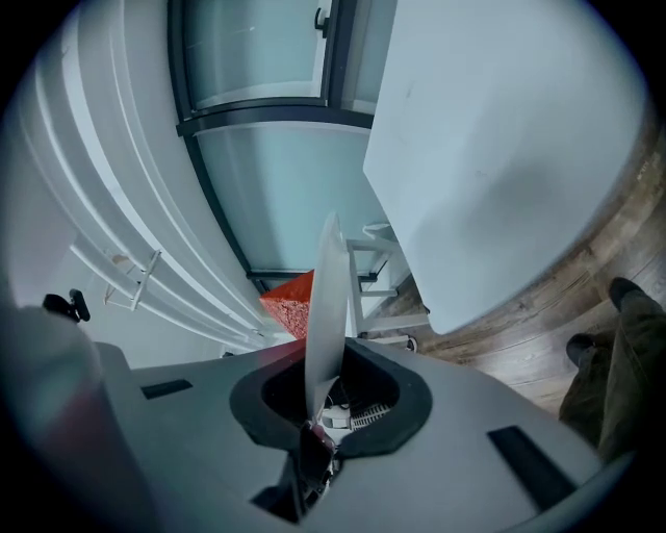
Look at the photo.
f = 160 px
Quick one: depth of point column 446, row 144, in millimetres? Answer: 156 mm.
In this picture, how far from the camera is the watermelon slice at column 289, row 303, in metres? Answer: 0.118 m.
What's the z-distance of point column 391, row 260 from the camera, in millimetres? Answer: 1640 mm.
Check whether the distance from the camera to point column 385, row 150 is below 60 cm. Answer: Yes.
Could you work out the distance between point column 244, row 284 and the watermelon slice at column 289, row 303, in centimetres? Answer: 196.8 cm.
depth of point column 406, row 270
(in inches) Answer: 54.1 in.
